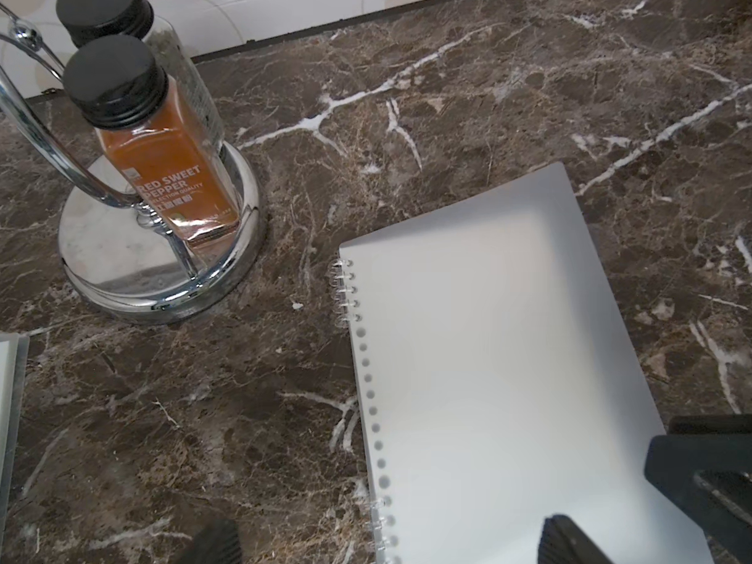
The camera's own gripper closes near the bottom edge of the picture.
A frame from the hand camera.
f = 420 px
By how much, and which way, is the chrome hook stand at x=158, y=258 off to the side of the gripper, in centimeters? 15.4 centimeters to the left.
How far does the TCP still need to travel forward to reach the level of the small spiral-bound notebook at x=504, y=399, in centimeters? 14.1 centimeters.
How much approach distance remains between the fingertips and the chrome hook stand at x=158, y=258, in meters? 0.200 meters.
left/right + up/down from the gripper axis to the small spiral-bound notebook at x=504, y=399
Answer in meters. 0.073 meters to the right, then 0.075 meters down.
